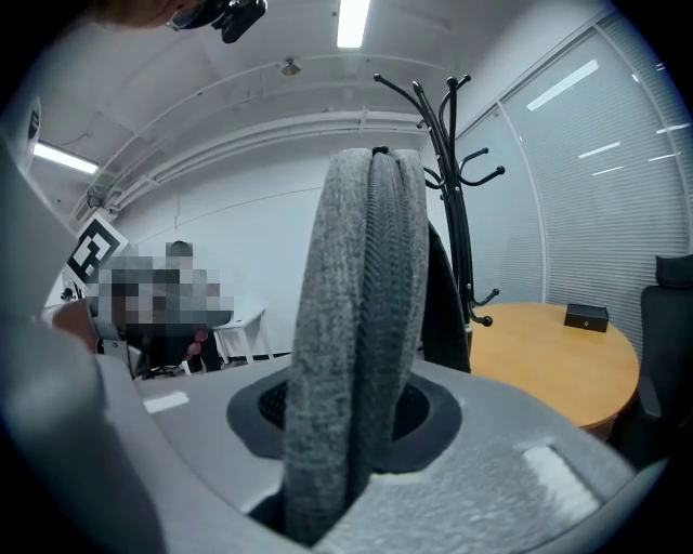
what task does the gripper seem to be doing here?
It seems to be handling a grey fabric item with a zip along its edge.
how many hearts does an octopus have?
An octopus has three hearts.
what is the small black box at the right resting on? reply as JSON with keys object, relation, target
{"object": "small black box", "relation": "on", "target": "round wooden table"}
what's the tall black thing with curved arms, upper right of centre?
a coat rack
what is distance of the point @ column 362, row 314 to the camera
63mm
